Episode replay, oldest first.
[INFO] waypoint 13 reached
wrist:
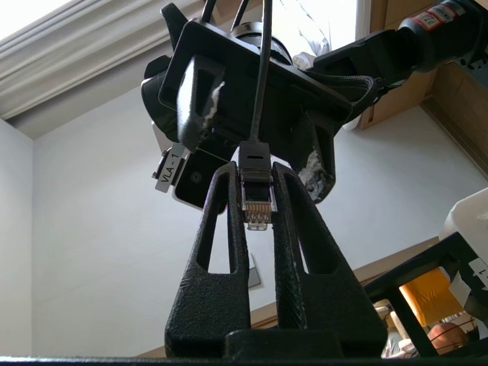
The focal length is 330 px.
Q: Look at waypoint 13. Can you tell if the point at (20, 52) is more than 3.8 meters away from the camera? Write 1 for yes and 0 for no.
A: 0
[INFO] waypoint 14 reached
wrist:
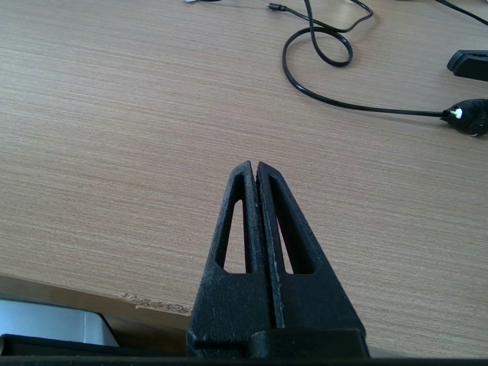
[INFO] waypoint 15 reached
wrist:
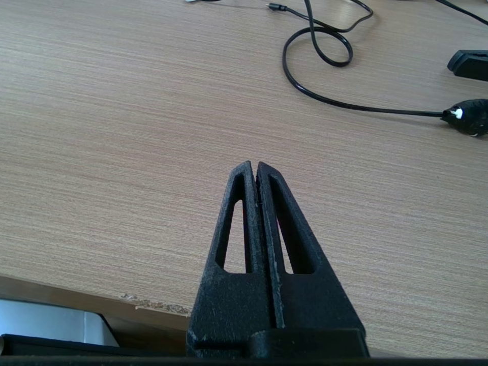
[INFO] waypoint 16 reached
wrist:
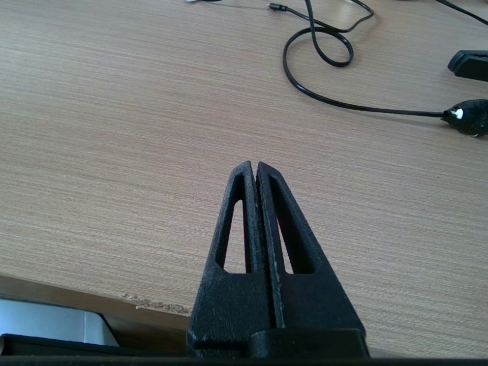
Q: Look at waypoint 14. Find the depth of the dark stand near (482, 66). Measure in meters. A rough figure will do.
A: Around 0.4 meters
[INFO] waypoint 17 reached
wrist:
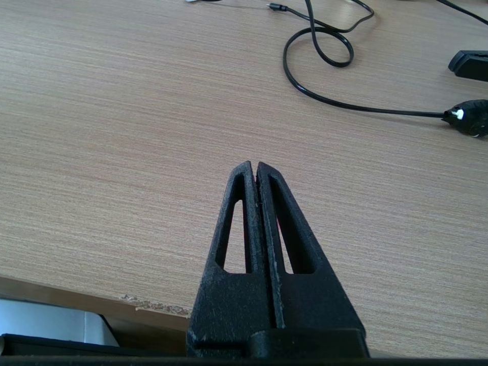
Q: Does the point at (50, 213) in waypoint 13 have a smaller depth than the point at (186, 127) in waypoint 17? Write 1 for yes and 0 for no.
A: 0
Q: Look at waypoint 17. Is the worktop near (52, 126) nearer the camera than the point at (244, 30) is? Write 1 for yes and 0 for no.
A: 1
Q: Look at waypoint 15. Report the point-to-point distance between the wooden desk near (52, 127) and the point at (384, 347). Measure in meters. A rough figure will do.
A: Around 0.3 meters
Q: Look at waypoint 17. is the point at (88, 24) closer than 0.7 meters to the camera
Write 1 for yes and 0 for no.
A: 1
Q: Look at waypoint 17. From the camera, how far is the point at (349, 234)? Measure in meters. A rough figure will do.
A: Around 0.2 meters
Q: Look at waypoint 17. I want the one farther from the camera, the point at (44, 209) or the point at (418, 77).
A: The point at (418, 77)
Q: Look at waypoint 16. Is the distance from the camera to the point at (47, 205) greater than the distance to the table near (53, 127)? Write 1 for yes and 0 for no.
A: 0
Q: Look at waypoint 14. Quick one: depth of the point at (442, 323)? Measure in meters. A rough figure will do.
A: Around 0.2 meters
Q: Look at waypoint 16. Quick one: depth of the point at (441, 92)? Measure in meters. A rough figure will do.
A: Around 0.3 meters
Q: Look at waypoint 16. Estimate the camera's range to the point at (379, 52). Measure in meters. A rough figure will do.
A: Around 0.4 meters
